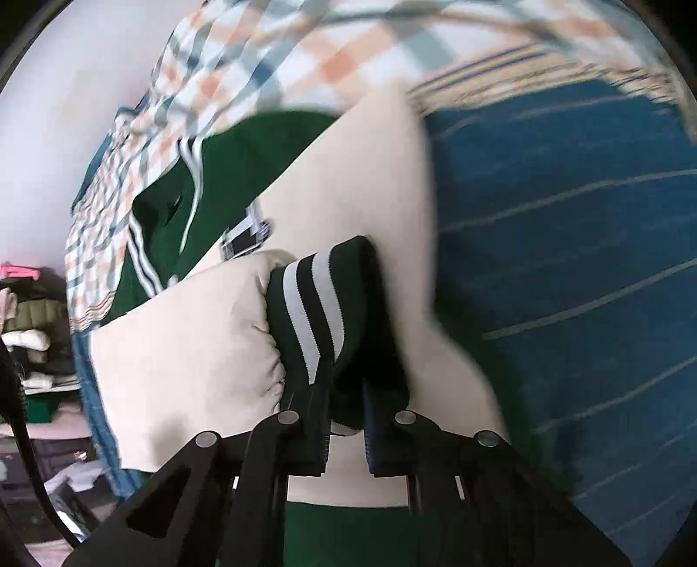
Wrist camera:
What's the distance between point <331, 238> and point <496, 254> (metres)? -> 0.087 m
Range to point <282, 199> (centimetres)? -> 16.3 cm
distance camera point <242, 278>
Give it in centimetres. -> 15.0 cm
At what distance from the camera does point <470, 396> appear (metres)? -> 0.115 m
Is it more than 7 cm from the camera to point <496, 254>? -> Yes
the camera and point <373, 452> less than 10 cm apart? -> Yes
